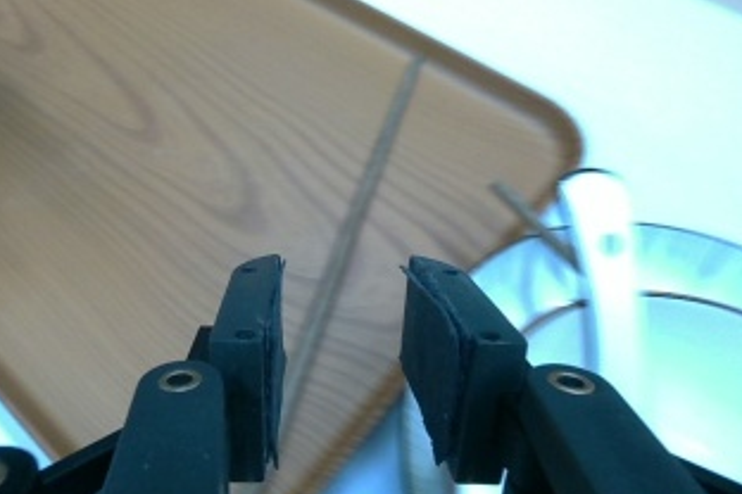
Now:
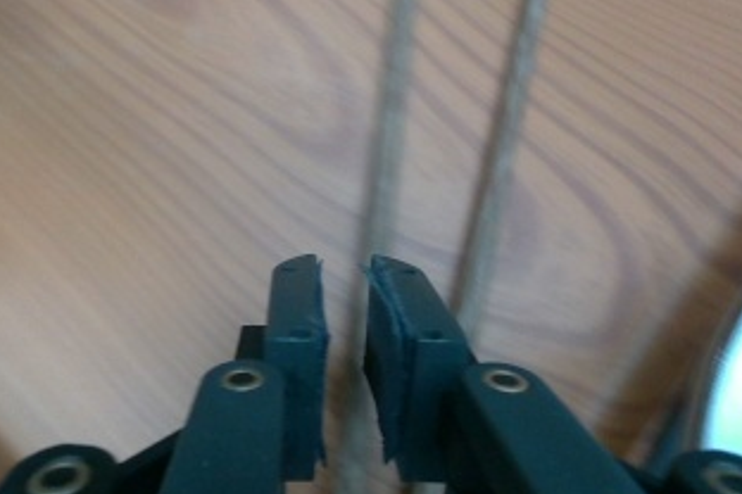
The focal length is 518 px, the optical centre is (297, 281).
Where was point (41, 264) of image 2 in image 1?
[55, 287]
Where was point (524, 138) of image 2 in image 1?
[360, 211]
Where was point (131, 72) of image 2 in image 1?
[118, 175]
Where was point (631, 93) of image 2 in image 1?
[431, 183]
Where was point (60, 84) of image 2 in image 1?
[74, 183]
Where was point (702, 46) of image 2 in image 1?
[479, 154]
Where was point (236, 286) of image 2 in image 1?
[173, 299]
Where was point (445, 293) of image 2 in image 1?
[302, 301]
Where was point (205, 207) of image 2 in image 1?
[158, 253]
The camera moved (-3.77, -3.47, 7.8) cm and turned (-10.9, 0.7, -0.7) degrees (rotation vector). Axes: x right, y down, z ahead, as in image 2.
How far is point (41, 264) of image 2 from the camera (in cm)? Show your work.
Same point in image 1: (55, 287)
Lens distortion: small
Corrected for the turn = (55, 287) rotated by (10.9, -0.7, 0.7) degrees = (44, 184)
Shift in y = 184 - 264 = -80 px
Pixels from centre = 184 - 281 = -97 px
Depth = (focal length * move down - pixels from centre * move ahead) / shift = (518 * (-3.47) - (-97) * 7.8) / (-80) = (-1797.46 - (-756.6)) / (-80) = -1040.86 / (-80) = 13.0 cm
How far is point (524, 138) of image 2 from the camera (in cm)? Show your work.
Same point in image 1: (360, 211)
Lens distortion: small
Corrected for the turn = (360, 211) rotated by (10.9, -0.7, 0.7) degrees = (358, 108)
Shift in x = 358 - 524 = -166 px
Pixels from centre = 358 - 297 = 61 px
Depth = (focal length * move right - pixels from centre * move ahead) / shift = (518 * (-3.77) - 61 * 7.8) / (-166) = (-1952.86 - 475.8) / (-166) = -2428.66 / (-166) = 14.6 cm
